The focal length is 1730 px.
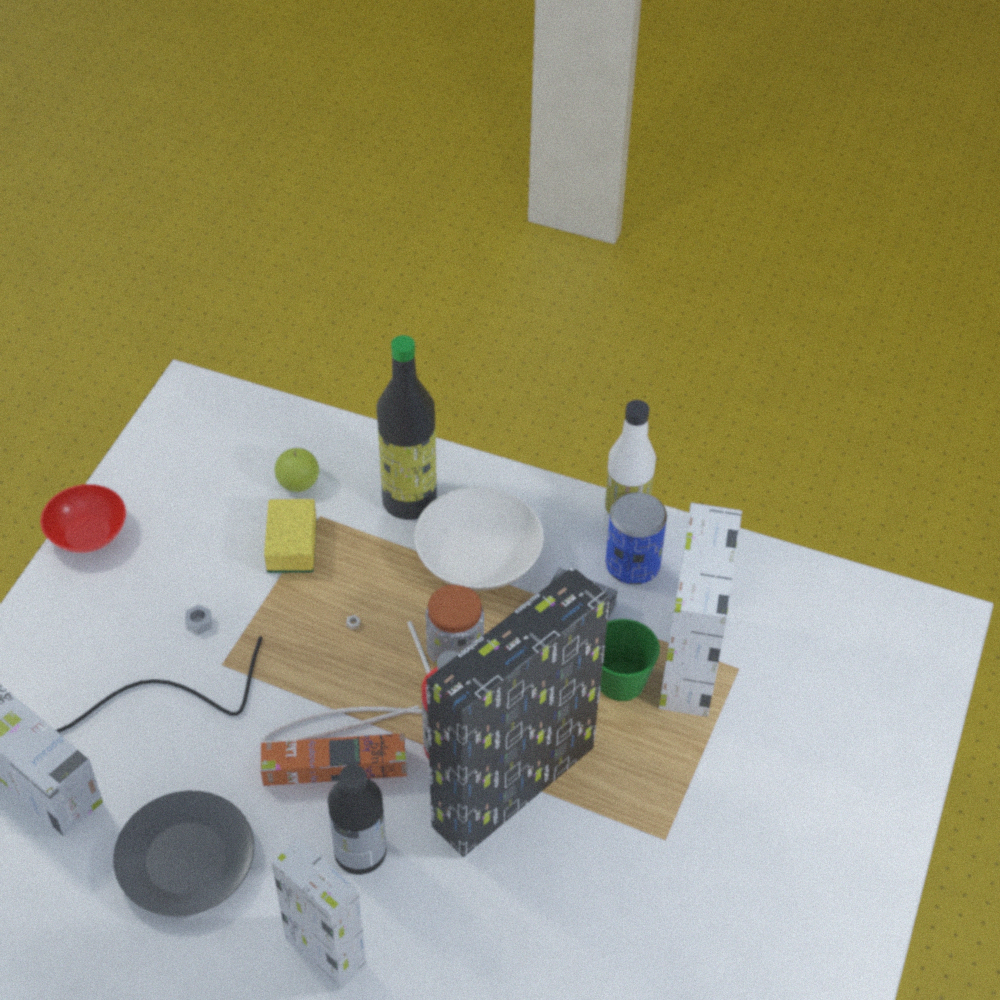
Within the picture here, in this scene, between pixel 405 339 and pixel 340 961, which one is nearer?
pixel 340 961

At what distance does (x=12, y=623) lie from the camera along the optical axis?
2.23 m

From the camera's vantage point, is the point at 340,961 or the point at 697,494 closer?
the point at 340,961

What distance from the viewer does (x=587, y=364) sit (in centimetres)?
339.8

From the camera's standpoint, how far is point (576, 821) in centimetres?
206.2

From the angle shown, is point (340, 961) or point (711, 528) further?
point (711, 528)

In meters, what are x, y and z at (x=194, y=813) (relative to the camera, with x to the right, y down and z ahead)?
(-0.362, 0.372, 2.052)

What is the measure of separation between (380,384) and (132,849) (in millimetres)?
1493

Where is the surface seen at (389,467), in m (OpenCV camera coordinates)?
(-0.146, -0.043, 2.281)

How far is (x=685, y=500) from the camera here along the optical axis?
318.0 centimetres

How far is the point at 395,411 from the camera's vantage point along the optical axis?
86.69 inches

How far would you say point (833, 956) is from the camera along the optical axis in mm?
1957

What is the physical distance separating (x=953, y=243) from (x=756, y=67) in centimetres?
69.9

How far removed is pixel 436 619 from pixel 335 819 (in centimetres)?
30.7

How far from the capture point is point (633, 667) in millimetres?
2197

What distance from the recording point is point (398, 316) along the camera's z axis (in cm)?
347.7

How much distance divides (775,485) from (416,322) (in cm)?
79.7
